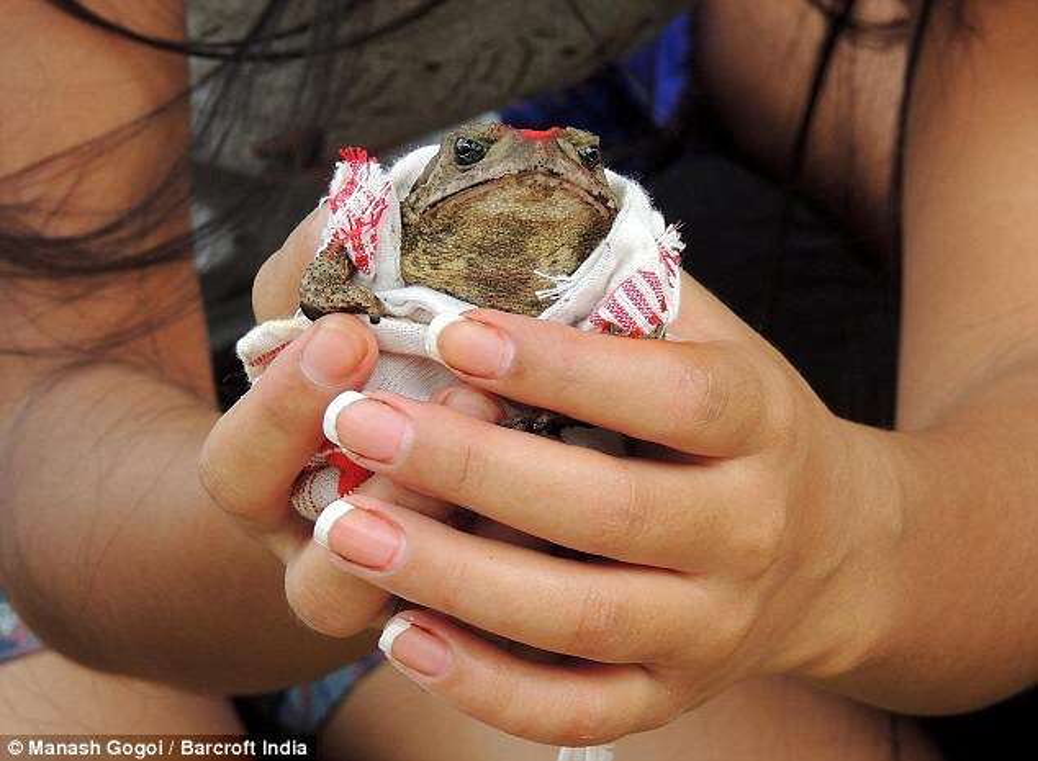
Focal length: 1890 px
Question: What distance separates the spot at (x=406, y=624) from the camera, in inches?
Answer: 14.6 in

Question: What distance separates the toad at (x=487, y=223) from the camera, in inches?
Answer: 15.2 in

Question: What distance separates the white cloth garment at (x=401, y=333) from the camera, in inches?
Answer: 14.7 in

Question: What distance separates the spot at (x=912, y=542) from the camera, in inches?
Answer: 16.8 in

